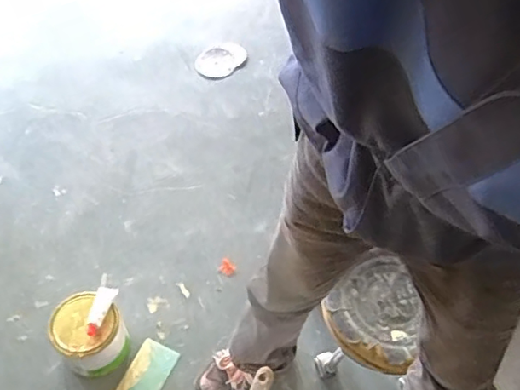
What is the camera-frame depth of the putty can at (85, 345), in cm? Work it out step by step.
Opposite edges: (88, 291), (88, 377)
Actual size across the view ≈ 20.9 cm
Size in pixels = 377 - 291 = 86 px
Focal length ≈ 550 px
Depth = focal length * actual size / size in pixels = 550 * 20.9 / 86 = 133.7 cm
